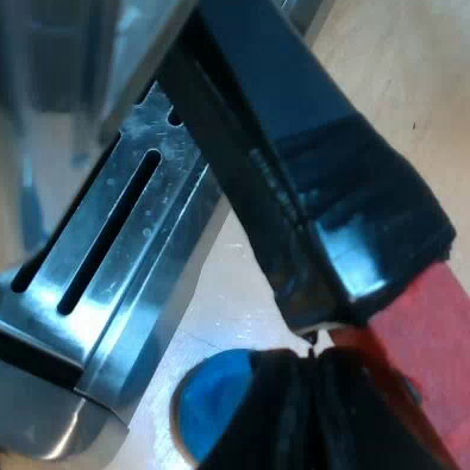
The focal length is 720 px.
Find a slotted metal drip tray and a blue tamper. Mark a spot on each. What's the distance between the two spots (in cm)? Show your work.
Slotted metal drip tray: at (125, 237), depth ≈ 24.2 cm
Blue tamper: at (211, 398), depth ≈ 27.4 cm
Gap in the image plane ≈ 6.6 cm
Depth gap = 27.4 − 24.2 = 3.2 cm
Total distance = √(gap in the image plane² + depth gap²) = √(6.6² + 3.2²) = 7.3 cm
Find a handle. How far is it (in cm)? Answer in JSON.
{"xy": [292, 165], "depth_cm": 11.0}
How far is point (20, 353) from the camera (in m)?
0.220
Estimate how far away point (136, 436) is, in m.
0.278
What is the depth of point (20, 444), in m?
0.215
